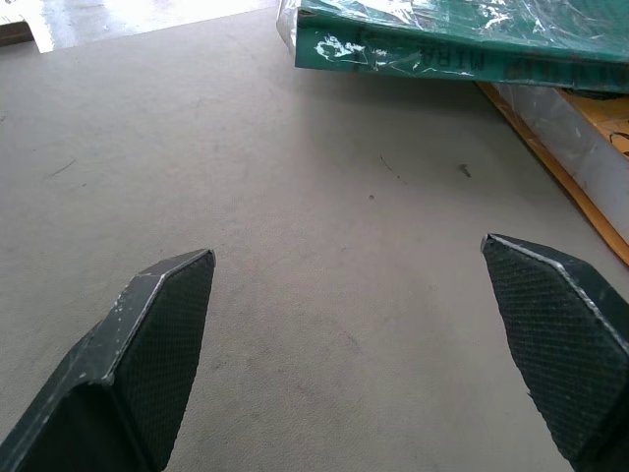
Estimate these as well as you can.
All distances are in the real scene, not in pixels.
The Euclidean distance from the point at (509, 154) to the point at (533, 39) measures 56 mm.
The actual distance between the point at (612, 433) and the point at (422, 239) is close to 108 mm.
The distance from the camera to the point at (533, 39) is 185 mm.
